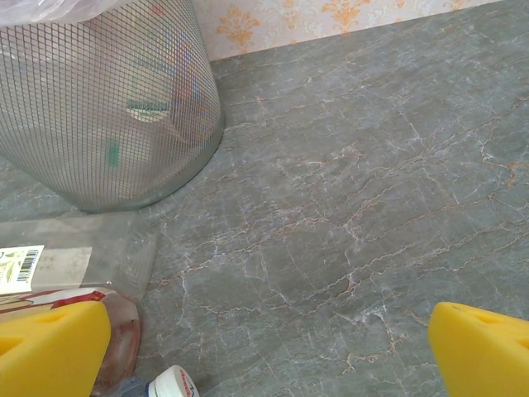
Prompt: If this photo were rotated 90 degrees counterclockwise, would the white bottle cap at (173, 382) be below or above the barcode at (27, 265)?
1. above 2. below
Response: 1

Prompt: If this photo were rotated 90 degrees clockwise, would the white bottle cap at (173, 382) end up nearer the bottom or top?
1. top 2. bottom
Response: 1

Prompt: Fill the blank with left or right so the sentence is incorrect for the camera view: 'The gripper is not to the ___ of the barcode at (27, 265).'
1. left 2. right
Response: 2

